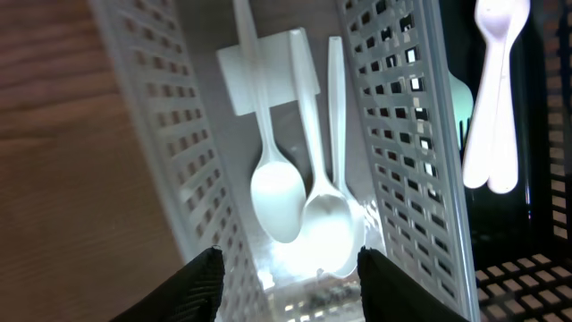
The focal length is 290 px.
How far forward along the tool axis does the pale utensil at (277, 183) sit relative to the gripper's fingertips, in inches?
4.5 inches
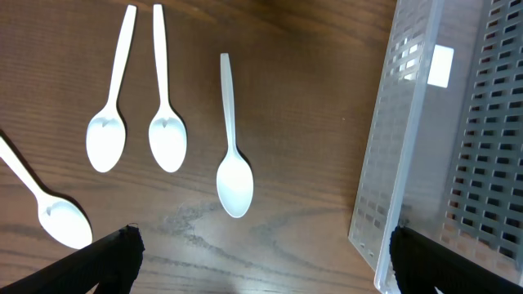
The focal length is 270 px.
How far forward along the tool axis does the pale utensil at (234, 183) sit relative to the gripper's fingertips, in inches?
6.5 inches
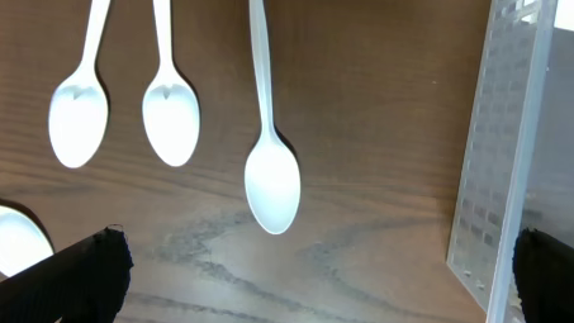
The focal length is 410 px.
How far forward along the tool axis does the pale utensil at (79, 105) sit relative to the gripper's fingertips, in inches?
6.9 inches
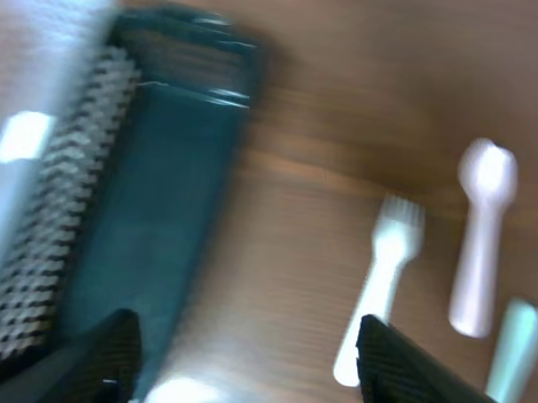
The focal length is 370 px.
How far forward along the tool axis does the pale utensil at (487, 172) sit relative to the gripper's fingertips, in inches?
9.0 inches
